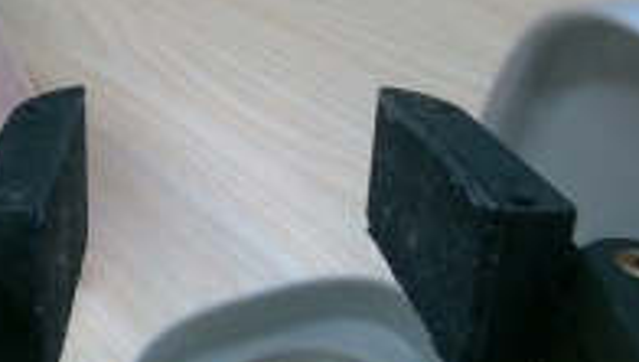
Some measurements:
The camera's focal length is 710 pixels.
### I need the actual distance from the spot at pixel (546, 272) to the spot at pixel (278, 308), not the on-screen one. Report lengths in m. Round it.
0.10 m

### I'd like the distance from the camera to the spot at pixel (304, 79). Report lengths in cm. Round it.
37 cm

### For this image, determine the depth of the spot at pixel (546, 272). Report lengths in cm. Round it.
8 cm

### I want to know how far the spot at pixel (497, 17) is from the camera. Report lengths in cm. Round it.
41 cm

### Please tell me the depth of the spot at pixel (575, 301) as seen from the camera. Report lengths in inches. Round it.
3 in

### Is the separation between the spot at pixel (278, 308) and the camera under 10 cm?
no

